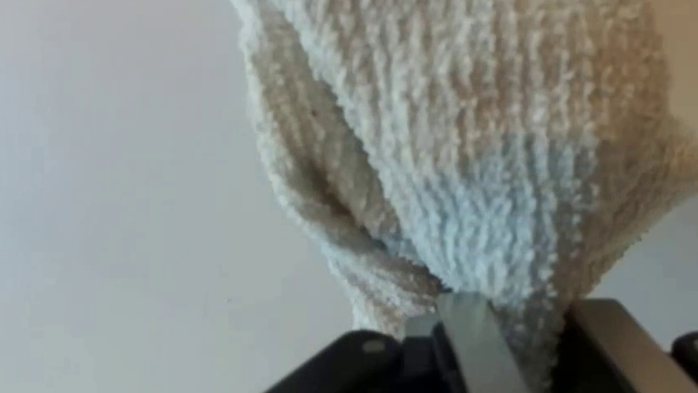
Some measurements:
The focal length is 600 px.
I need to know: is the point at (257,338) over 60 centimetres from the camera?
no
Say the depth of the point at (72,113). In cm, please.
33.3 centimetres
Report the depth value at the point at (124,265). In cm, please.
36.8 centimetres
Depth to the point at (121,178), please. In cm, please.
34.3 centimetres
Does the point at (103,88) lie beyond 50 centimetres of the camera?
no
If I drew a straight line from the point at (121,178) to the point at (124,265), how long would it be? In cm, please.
5.7 centimetres
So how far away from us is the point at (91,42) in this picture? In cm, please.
31.3 centimetres
